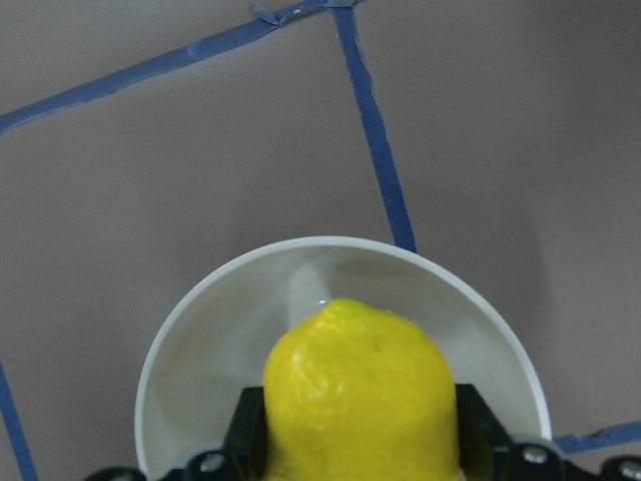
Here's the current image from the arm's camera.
How far off is the lemon at pixel (x=362, y=393) from whoever took this picture?
Answer:
~13.9 cm
How much do I need to move up or down, in my own frame, to center the gripper on the lemon at pixel (x=362, y=393)?
Answer:
1.5 cm up
